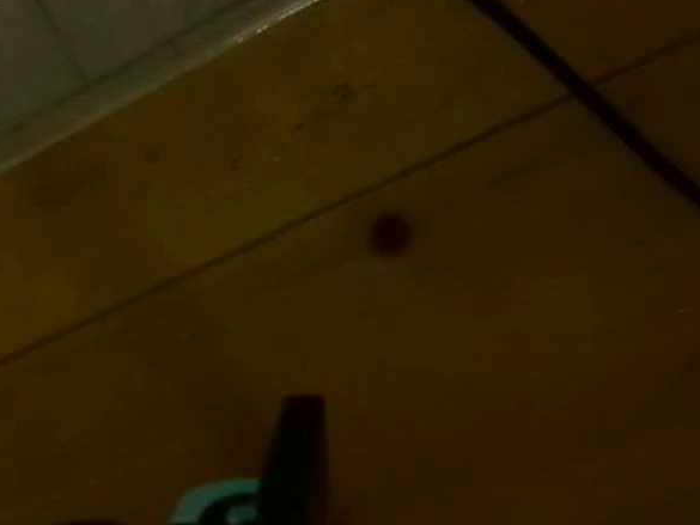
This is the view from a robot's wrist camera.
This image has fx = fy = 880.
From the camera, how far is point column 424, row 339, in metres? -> 0.408 m
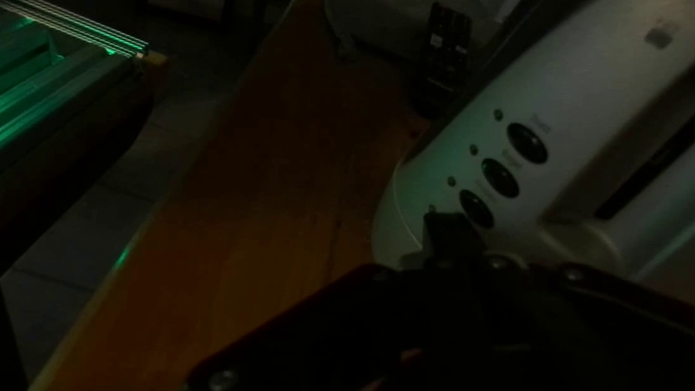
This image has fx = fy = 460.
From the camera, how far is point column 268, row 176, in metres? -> 0.250 m
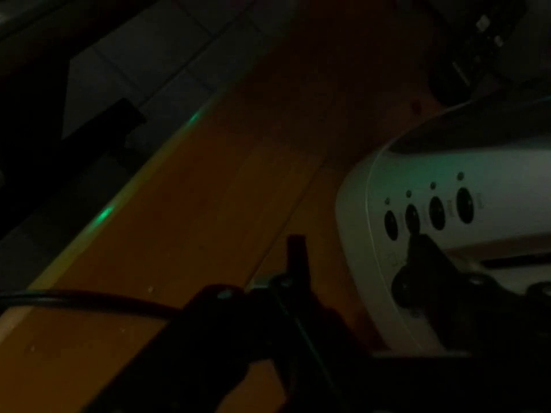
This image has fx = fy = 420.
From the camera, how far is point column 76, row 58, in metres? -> 0.997 m
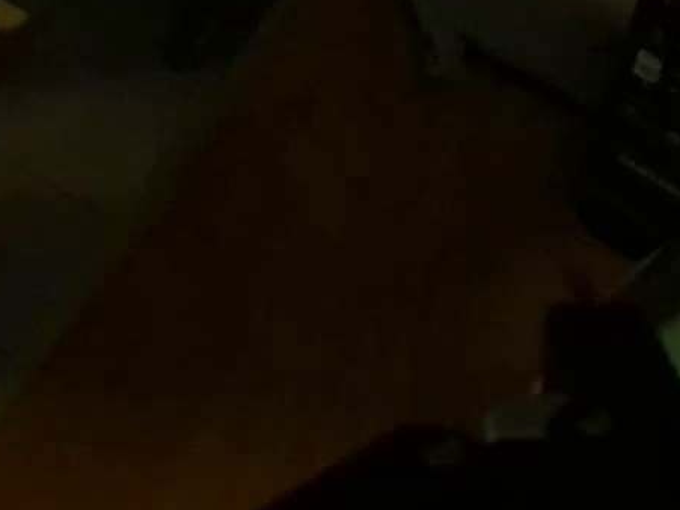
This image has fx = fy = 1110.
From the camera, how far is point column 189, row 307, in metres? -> 0.267 m
